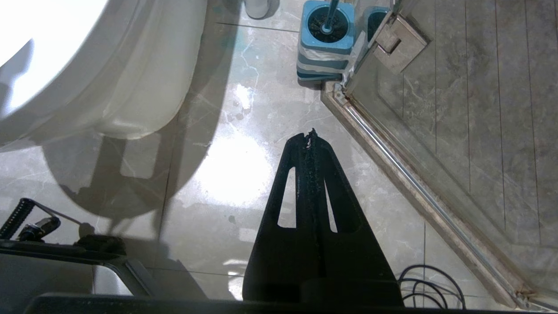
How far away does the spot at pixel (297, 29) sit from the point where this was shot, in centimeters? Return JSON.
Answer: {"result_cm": 72.9}
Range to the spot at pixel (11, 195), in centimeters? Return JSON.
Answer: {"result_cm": 62.1}
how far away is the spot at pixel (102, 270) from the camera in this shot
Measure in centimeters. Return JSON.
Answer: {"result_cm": 37.3}
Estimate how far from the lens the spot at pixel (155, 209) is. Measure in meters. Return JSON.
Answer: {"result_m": 0.624}
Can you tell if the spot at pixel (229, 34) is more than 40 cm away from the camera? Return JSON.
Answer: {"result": true}
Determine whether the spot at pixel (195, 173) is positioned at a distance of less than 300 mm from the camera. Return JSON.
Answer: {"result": false}
